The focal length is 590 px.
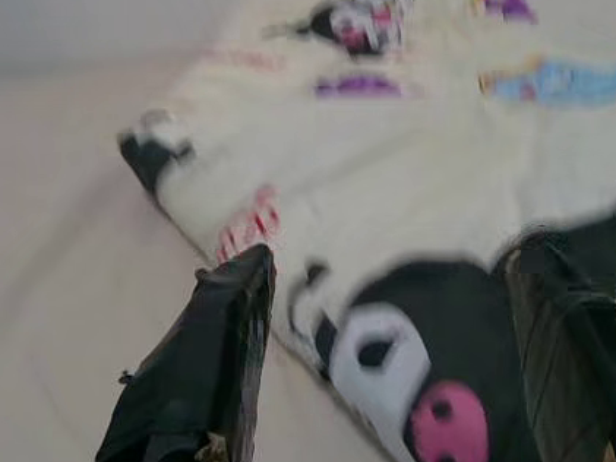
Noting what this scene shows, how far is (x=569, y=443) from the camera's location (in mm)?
78

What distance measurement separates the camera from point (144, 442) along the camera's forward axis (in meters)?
0.065

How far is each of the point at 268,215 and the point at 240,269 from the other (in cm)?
30.8

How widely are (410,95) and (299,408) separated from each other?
358 mm

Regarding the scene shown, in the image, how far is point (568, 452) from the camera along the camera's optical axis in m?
0.078

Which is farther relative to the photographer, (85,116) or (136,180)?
(85,116)

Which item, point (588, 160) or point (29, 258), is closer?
point (588, 160)

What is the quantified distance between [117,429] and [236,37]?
85.7 centimetres

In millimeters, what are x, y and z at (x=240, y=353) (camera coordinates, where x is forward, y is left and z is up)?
(76, 8, -15)

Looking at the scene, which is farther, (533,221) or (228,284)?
(533,221)

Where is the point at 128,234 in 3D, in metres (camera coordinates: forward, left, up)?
(0.534, 0.160, -0.003)

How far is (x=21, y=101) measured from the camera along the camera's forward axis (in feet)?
2.990

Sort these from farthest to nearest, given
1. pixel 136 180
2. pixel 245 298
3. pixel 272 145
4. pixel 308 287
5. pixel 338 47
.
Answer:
pixel 338 47 → pixel 136 180 → pixel 272 145 → pixel 308 287 → pixel 245 298

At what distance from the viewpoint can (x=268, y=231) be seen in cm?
39.1

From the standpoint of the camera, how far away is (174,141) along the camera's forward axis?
503mm

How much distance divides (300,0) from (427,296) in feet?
2.408

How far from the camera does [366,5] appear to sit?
2.804 feet

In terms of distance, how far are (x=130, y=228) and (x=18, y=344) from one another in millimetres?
142

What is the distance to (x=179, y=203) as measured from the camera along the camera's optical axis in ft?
1.594

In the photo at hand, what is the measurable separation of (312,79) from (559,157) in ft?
1.255

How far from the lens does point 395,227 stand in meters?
0.328

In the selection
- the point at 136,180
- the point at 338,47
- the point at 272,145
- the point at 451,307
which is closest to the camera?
the point at 451,307

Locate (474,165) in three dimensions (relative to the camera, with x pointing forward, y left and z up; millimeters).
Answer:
(357, -102, 40)
